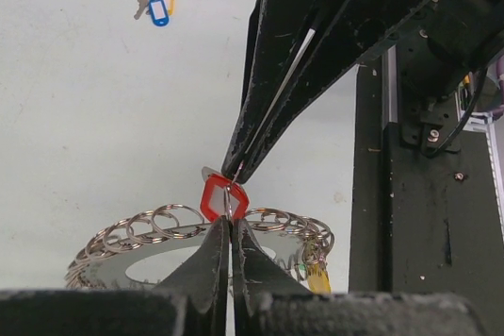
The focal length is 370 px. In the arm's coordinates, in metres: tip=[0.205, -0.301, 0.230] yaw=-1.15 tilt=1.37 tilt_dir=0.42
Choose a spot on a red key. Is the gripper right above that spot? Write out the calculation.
Red key: at (211, 204)
Spot straight below the gripper: (225, 313)
Error right in the image ≈ -0.008 m
Error up in the image ≈ 0.020 m
Image right, in the arm's axes = (cos(yaw), sin(yaw)) = (cos(-1.15), sin(-1.15)) = (0.408, -0.913)
Image up, in the arm's axes = (-sin(yaw), cos(yaw)) = (0.913, 0.408)
Move = error right * image right + error up * image up = -0.008 * (0.408, -0.913) + 0.020 * (0.913, 0.408) = (0.015, 0.015) m
New position = tip + move = (0.205, -0.301) + (0.015, 0.015) = (0.220, -0.286) m
Length of the move = sqrt(0.015^2 + 0.015^2) = 0.021 m
Lined up (within 0.02 m)? 0.021 >= 0.02, so no
